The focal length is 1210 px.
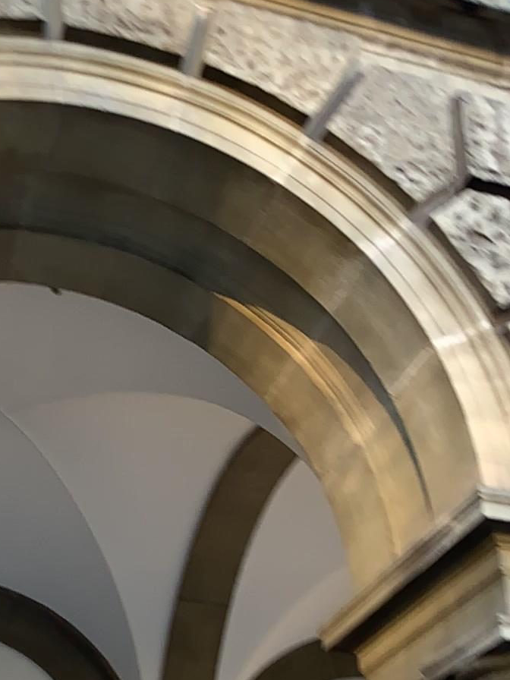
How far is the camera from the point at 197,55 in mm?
4417

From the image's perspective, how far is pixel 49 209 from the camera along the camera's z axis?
15.2 feet

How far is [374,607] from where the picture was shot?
444 cm

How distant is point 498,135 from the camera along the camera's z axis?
470cm

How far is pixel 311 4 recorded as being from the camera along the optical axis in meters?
4.76

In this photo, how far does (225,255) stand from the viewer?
15.4 feet

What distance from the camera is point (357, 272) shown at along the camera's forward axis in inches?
171

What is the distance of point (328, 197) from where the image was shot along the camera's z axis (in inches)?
170

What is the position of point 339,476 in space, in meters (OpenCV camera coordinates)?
(0.34, 0.54, 4.77)

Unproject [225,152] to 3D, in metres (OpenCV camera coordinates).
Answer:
(-0.10, -0.65, 4.30)

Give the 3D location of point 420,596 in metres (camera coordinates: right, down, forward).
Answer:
(0.57, 0.89, 4.16)

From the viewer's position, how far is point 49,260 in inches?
193
